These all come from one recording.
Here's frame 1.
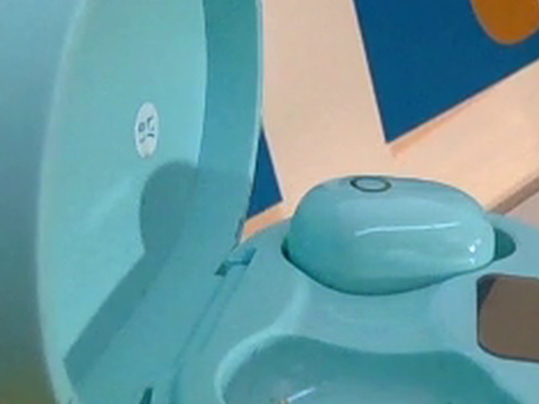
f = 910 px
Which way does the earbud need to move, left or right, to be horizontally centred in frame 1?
left

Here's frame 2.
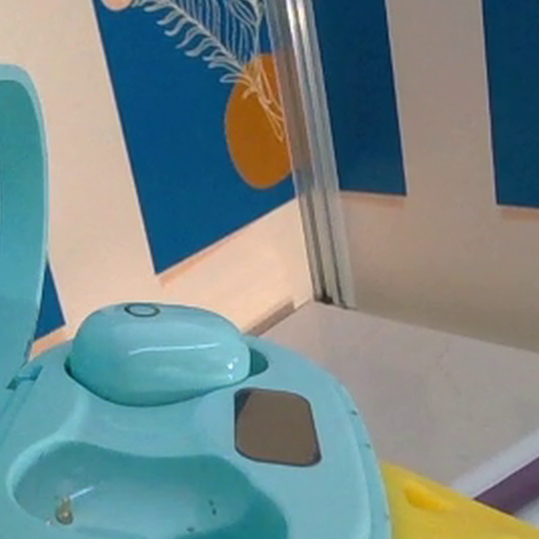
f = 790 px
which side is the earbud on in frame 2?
left

